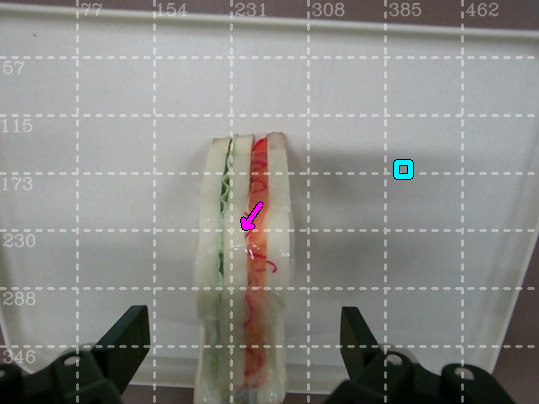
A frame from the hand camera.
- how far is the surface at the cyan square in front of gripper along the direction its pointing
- 63 millimetres.
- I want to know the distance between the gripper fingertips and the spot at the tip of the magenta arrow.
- 43 millimetres.
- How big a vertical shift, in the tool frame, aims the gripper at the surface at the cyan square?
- Up 67 millimetres.
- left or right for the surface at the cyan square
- Right.
